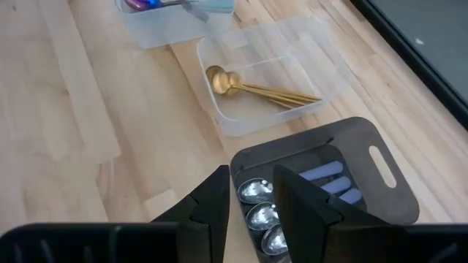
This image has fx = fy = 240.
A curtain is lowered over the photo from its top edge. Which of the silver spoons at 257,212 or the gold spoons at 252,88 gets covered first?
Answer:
The gold spoons.
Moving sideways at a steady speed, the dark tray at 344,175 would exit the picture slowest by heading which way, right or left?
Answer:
Left.
